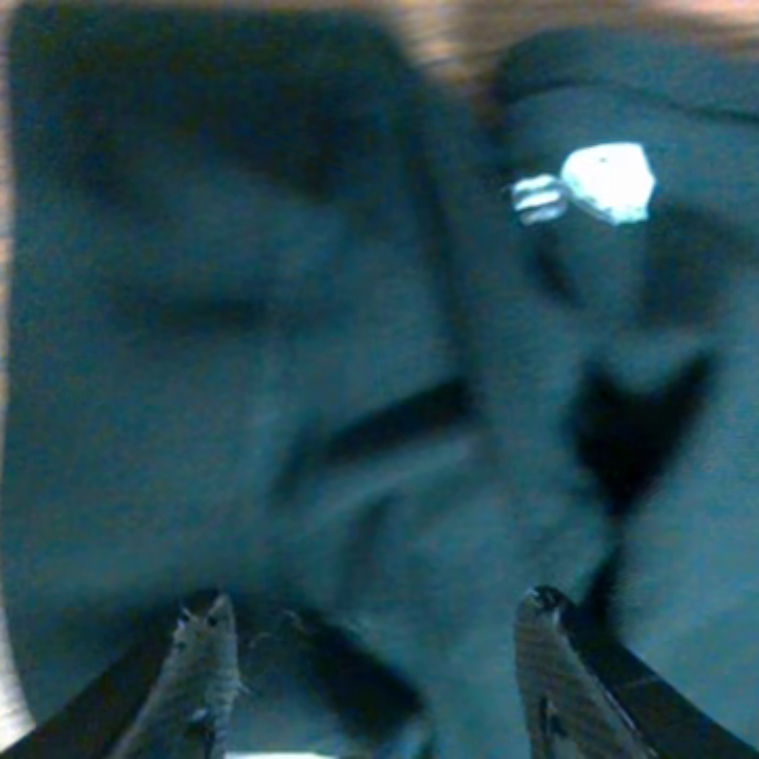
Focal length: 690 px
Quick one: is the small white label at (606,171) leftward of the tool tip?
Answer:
No.
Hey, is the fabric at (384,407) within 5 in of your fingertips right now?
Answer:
Yes.
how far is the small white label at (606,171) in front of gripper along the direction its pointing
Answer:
9.1 cm in the pointing direction.
